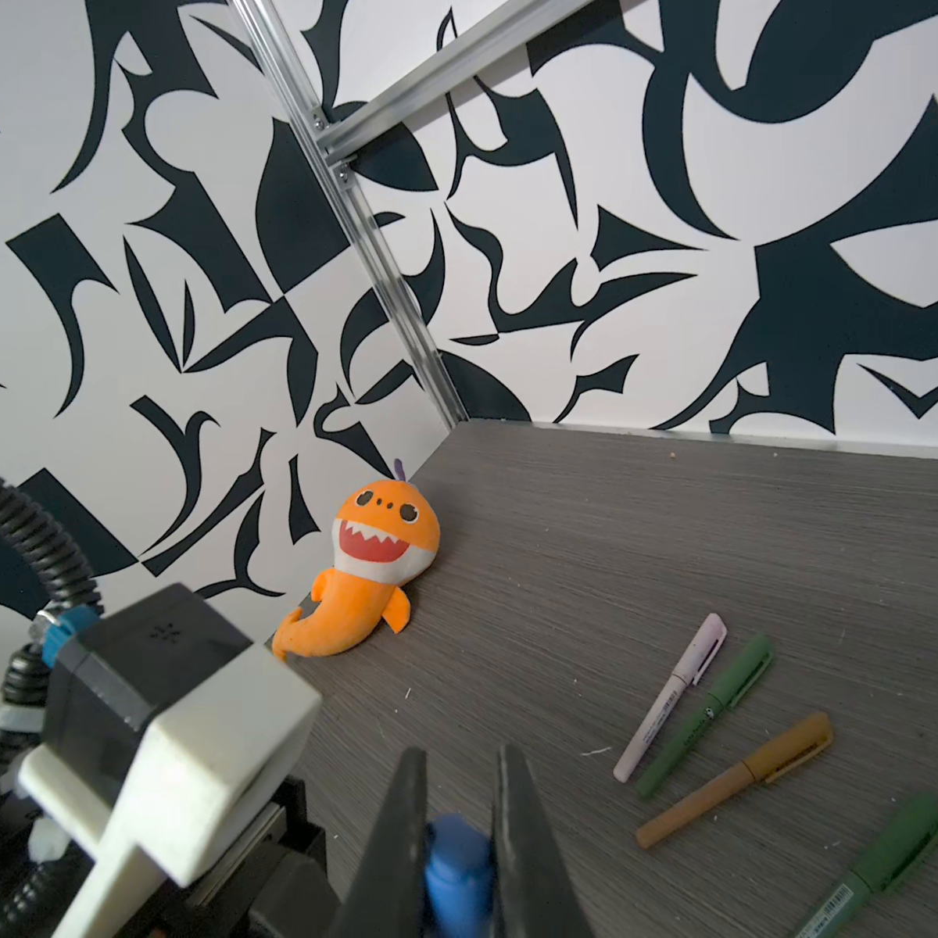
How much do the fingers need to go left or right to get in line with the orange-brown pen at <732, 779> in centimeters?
17.3 centimeters right

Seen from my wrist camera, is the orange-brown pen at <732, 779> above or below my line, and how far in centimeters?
21.7 centimeters down

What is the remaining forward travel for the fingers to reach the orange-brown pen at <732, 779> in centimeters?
about 14.7 centimeters

